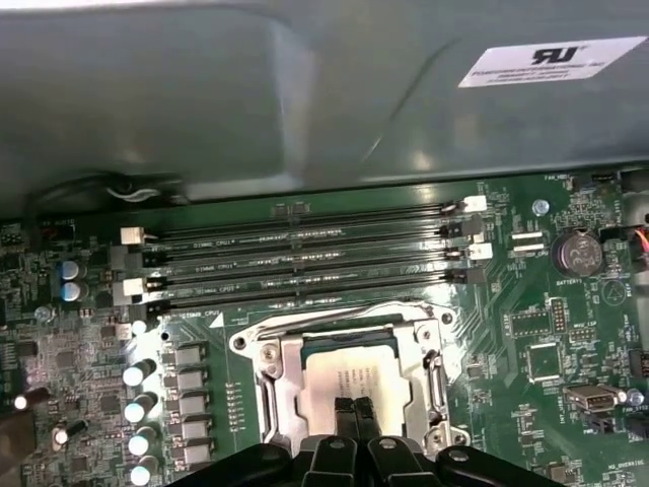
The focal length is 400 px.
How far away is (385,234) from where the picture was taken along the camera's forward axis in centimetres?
18.2

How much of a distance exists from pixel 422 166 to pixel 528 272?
0.07 metres

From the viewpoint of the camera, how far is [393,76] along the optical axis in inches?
3.14

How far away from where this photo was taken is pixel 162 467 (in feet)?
0.57

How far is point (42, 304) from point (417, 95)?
0.572ft

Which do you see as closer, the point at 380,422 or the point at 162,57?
the point at 162,57

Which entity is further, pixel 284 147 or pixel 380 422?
pixel 380 422

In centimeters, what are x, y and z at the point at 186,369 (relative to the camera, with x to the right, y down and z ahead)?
(-5.9, 5.1, 17.1)

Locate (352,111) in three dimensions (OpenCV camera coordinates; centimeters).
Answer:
(0.7, -3.3, 9.7)

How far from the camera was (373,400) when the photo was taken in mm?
172

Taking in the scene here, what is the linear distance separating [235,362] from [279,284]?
0.04m

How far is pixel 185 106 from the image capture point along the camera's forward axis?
0.294 ft

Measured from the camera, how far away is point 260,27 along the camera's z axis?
0.203 ft

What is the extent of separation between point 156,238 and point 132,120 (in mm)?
86

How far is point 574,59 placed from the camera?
0.08 m

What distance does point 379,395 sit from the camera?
173 mm

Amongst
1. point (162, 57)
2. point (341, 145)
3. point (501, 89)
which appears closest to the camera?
point (162, 57)

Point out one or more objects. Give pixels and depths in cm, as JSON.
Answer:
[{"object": "cpu cover", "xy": [287, 377], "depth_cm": 17.1}, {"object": "thin lever rod", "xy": [331, 314], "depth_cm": 17.9}, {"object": "grey case wall", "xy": [304, 92], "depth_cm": 8.6}]
